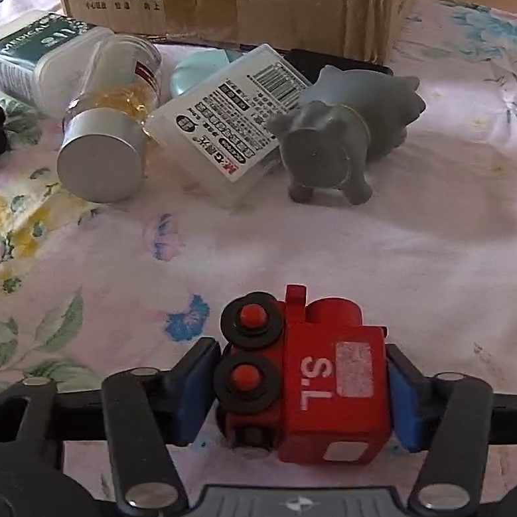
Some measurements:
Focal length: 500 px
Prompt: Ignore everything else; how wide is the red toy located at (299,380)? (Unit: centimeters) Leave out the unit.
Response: 4

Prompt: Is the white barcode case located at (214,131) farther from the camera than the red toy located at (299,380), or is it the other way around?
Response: white barcode case

